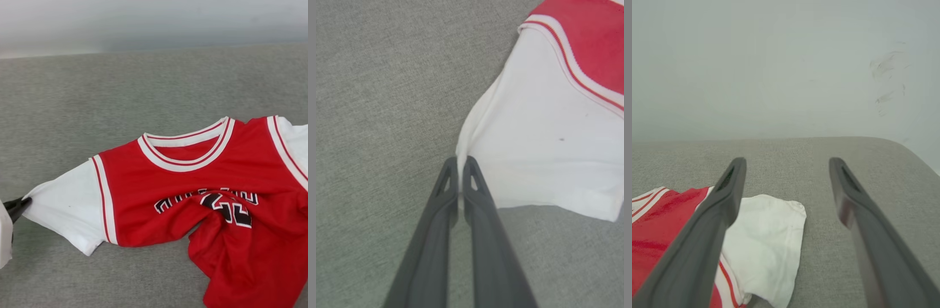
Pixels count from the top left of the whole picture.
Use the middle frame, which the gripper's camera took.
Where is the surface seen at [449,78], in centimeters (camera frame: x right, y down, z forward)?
(-1.5, -5.5, 14.9)

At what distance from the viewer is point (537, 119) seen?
145mm

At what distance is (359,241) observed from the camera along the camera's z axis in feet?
0.419

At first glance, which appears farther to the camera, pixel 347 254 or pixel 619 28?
pixel 619 28

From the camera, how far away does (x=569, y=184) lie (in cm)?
14.3

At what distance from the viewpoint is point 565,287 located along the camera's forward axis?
0.140 meters

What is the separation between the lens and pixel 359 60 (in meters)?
0.147

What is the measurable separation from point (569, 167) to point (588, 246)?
5.8cm

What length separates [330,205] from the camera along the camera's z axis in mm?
129

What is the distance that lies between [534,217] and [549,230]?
1.3cm

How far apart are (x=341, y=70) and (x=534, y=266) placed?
0.618ft

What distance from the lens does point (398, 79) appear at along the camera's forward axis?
0.479 ft

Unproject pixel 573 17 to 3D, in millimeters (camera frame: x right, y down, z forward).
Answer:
(81, -107, 158)

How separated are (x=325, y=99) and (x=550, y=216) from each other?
173mm

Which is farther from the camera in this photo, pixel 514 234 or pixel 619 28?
pixel 619 28

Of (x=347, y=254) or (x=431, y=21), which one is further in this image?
(x=431, y=21)

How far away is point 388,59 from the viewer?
148mm

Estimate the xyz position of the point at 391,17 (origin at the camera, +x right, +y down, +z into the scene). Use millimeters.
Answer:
(-60, -105, 156)

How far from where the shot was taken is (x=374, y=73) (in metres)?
0.145

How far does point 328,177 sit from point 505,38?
15.8 centimetres

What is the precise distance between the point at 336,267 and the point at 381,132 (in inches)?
3.40
